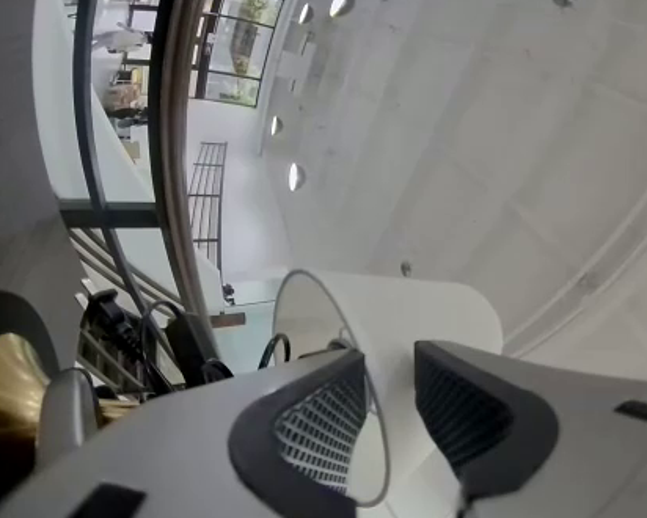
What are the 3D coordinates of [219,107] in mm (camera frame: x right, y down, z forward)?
(-3032, -3976, 5683)

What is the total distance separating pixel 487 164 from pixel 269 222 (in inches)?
169.78

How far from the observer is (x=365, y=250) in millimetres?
4639

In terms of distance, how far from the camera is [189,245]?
0.67 m

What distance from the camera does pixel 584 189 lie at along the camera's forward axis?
3.879 ft

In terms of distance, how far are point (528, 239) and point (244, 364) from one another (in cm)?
523.2

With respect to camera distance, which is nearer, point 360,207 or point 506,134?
point 506,134

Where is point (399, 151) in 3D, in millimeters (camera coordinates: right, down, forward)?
(1175, -1733, 3404)

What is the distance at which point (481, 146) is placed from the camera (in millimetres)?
2109

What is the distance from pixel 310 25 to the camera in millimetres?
4257

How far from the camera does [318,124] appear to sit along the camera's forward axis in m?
5.61

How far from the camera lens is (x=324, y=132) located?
17.548 feet

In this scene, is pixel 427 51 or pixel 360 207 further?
pixel 360 207

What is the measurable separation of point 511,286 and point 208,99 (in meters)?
7.85

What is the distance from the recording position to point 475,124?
2.13 metres

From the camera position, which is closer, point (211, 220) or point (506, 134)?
point (506, 134)

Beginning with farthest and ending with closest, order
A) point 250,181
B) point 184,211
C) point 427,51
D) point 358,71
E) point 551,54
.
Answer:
point 250,181 → point 358,71 → point 427,51 → point 551,54 → point 184,211

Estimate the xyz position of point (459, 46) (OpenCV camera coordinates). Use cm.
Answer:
(163.5, -280.8, 202.3)

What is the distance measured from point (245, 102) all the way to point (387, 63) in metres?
4.41

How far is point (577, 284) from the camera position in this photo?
4.106 feet

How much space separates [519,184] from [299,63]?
561.1 cm

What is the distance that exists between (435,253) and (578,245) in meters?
1.80

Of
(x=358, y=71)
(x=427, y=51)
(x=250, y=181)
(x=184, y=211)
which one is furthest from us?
(x=250, y=181)
